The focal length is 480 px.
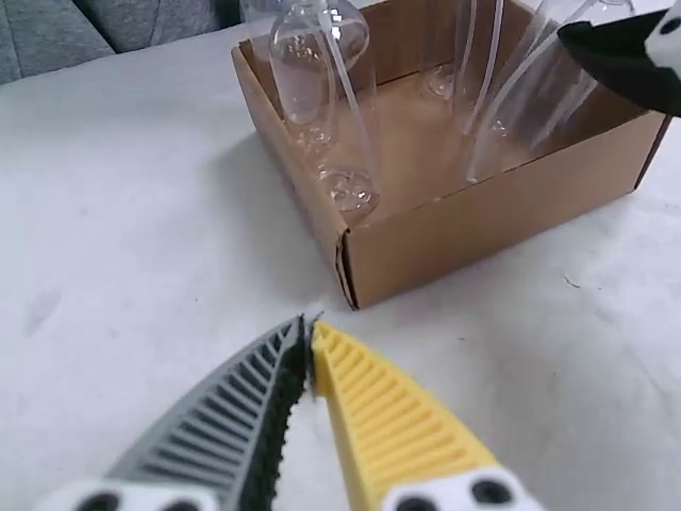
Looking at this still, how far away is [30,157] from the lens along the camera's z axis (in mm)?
379

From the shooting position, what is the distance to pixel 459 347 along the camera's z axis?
9.19 inches

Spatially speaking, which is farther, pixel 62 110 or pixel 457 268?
pixel 62 110

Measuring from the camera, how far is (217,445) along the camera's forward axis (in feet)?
0.293

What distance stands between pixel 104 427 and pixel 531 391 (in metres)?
0.197

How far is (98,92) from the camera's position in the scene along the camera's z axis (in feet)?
1.399

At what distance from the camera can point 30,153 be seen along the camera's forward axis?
0.381m

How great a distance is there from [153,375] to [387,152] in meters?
0.215

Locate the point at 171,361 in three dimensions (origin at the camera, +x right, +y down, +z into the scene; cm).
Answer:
(-8.7, 5.3, 24.3)

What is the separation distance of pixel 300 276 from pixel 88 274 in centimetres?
13.2

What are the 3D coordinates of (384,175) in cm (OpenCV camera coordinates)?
(2.9, -5.7, 33.4)

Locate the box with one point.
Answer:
(490,218)

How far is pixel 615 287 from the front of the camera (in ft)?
0.789

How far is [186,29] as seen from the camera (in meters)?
0.456

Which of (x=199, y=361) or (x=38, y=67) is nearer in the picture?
(x=199, y=361)

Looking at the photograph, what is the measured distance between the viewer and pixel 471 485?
0.263 feet

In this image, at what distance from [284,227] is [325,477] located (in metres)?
0.146

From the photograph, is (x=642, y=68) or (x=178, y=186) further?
(x=178, y=186)
